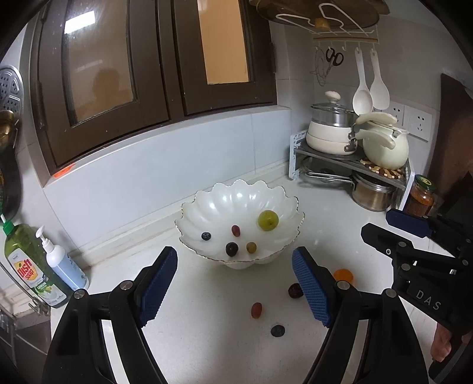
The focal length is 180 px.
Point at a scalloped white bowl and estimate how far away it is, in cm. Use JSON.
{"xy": [213, 207], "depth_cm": 49.0}
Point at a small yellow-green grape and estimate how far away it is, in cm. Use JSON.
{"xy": [251, 247], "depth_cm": 36.8}
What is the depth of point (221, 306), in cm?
28.5
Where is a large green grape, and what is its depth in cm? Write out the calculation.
Location: (268, 220)
Opposite edges: (257, 220), (278, 220)
Span in pixels = 278 - 257 = 21 px
Real span ≈ 4.9 cm
Depth = focal length * real span / span in pixels = 180 * 4.9 / 21 = 42.0 cm
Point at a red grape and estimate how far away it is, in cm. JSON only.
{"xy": [236, 230], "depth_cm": 41.8}
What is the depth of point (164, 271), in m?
0.089
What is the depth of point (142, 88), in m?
0.345
